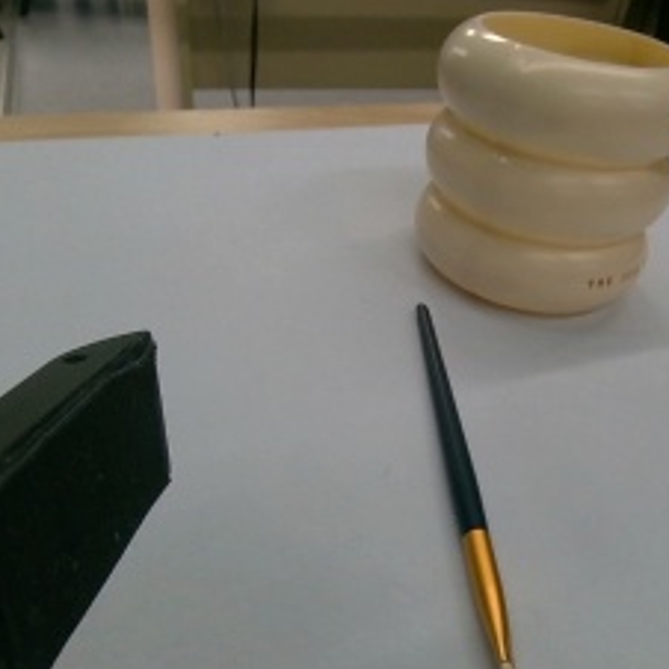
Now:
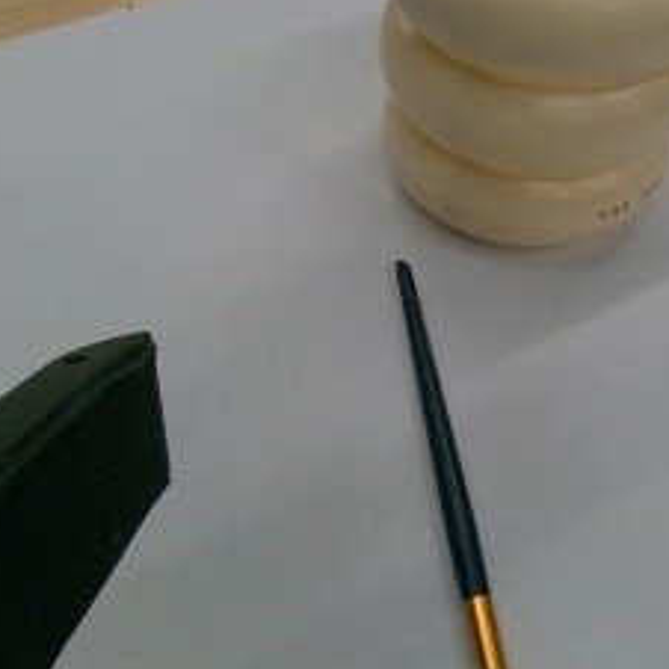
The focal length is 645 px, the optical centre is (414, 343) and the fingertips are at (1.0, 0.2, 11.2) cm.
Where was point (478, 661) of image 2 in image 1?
[475, 588]
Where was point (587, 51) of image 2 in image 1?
[587, 130]
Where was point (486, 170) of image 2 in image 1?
[501, 233]
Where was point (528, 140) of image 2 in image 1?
[538, 204]
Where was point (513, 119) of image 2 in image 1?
[528, 186]
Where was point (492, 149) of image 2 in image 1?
[509, 211]
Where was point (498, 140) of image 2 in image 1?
[515, 203]
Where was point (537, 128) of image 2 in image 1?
[545, 196]
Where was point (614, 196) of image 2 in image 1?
[601, 269]
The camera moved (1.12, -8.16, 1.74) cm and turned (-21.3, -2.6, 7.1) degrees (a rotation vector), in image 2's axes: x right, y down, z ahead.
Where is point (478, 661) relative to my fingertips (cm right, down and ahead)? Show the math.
Match in image 1: (475, 588)
Lens distortion: small
Corrected for the turn = (475, 588) rotated by (21.3, 2.6, -7.1) degrees = (514, 328)
Shift in y = 328 − 661 = -333 px
Pixels from centre = 328 − 343 = -15 px
Depth = (focal length × move down − pixels from centre × move ahead) ÷ shift = (645 × (-8.16) − (-15) × 1.74) ÷ (-333) = (-5263.2 − (-26.1)) ÷ (-333) = -5237.1 ÷ (-333) = 15.7 cm
Right of the camera = (x − centre x) × depth ÷ focal length = (478 − 414) × 15.7 ÷ 645 = 1.6 cm
Down from the camera = (y − centre y) × depth ÷ focal length = (661 − 343) × 15.7 ÷ 645 = 7.7 cm
Offset = (right, down, depth) − fingertips = (1.6, 7.7, 15.7) − (1.0, 0.2, 11.2) = (0.6, 7.5, 4.5) cm
Between the fingers? no
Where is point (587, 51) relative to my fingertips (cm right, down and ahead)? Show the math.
Match in image 1: (587, 130)
Lens distortion: small
Corrected for the turn = (587, 130) rotated by (21.3, 2.6, -7.1) degrees = (613, -226)
Shift in y = -226 − 51 = -277 px
Pixels from centre = -226 − 343 = -569 px
Depth = (focal length × move down − pixels from centre × move ahead) ÷ shift = (645 × (-8.16) − (-569) × 1.74) ÷ (-277) = (-5263.2 − (-990.06)) ÷ (-277) = -4273.14 ÷ (-277) = 15.4 cm
Right of the camera = (x − centre x) × depth ÷ focal length = (587 − 414) × 15.4 ÷ 645 = 4.1 cm
Down from the camera = (y − centre y) × depth ÷ focal length = (51 − 343) × 15.4 ÷ 645 = -7.0 cm
Offset = (right, down, depth) − fingertips = (4.1, -7.0, 15.4) − (1.0, 0.2, 11.2) = (3.1, -7.2, 4.2) cm
Between the fingers? no
